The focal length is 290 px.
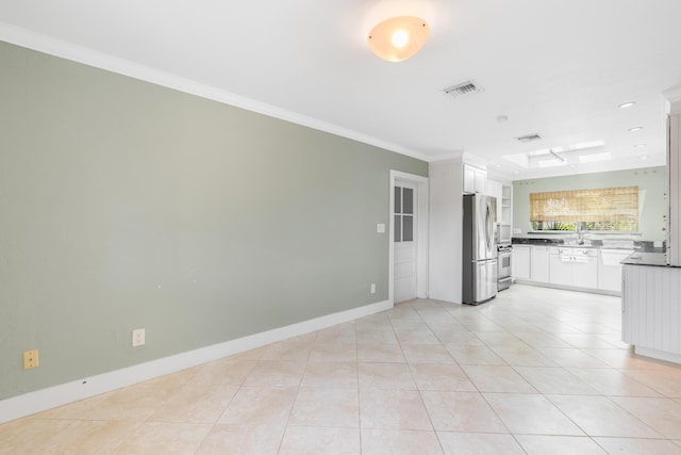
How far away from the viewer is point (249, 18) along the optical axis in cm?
176

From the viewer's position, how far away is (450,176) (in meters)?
4.85

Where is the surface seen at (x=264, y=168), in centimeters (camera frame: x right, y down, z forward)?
(-78, -60, 300)

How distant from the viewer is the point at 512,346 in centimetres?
304

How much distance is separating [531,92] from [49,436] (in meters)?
4.28

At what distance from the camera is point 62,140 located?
2.01 meters

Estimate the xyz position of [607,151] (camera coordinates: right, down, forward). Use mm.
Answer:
(4385, -1243, 4836)

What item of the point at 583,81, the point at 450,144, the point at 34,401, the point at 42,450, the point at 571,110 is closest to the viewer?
the point at 42,450

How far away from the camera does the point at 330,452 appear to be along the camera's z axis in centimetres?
160

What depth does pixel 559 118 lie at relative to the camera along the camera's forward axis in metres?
3.27

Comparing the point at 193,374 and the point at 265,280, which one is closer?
the point at 193,374

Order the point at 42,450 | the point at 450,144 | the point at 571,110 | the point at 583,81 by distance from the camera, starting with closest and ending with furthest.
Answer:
the point at 42,450, the point at 583,81, the point at 571,110, the point at 450,144

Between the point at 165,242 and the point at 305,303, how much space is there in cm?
158

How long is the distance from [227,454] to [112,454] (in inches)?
24.1

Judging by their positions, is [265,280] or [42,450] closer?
[42,450]

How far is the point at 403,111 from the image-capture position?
3119 millimetres

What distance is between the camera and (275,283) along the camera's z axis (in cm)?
306

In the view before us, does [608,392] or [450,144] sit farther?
[450,144]

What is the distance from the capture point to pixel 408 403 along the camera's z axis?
6.71 feet

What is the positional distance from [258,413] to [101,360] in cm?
125

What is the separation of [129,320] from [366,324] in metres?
2.46

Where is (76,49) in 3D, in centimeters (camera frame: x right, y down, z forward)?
(-184, -124, 204)

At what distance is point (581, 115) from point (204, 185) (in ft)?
12.9
